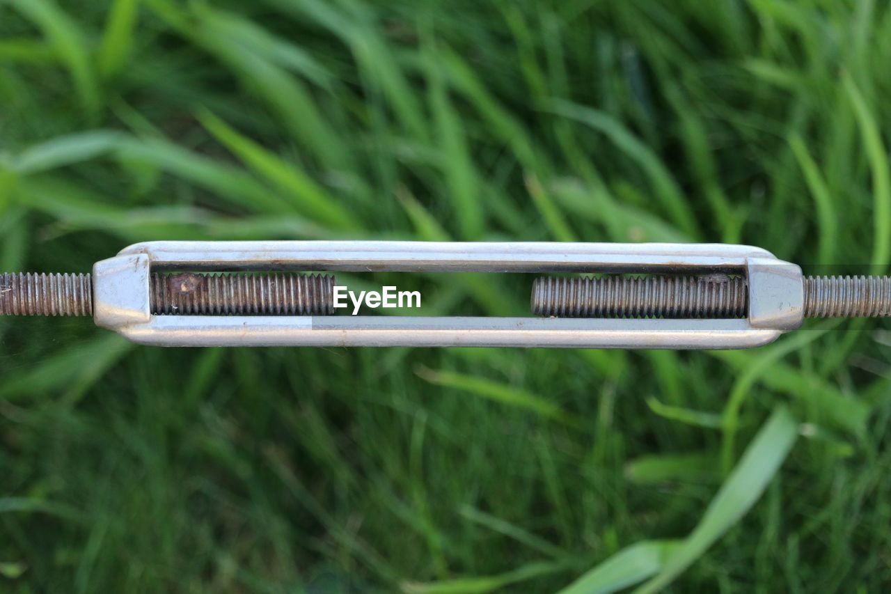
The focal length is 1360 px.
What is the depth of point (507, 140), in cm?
36.6
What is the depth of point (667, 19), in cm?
36.6
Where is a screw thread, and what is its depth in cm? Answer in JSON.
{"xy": [639, 296], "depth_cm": 23.2}
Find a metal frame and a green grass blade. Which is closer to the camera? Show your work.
Metal frame: pixel (446, 332), depth ≈ 22.8 cm
Green grass blade: pixel (734, 496), depth ≈ 30.7 cm
Depths: 22.8 < 30.7
Closer: metal frame
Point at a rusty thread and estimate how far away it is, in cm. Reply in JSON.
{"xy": [242, 294], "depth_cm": 23.0}
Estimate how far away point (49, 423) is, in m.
0.35
